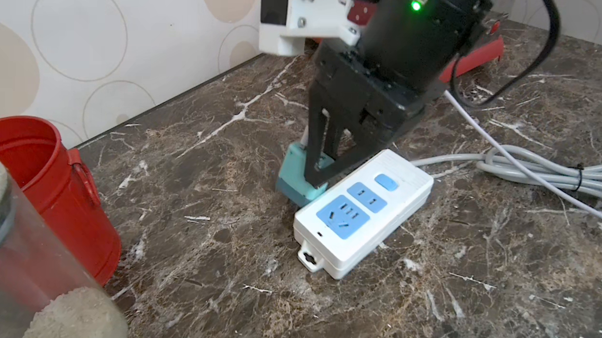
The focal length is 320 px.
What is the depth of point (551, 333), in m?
0.238
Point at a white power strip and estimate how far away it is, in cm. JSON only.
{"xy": [365, 206], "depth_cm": 27.1}
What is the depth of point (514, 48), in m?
0.505
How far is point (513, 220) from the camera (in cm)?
30.3
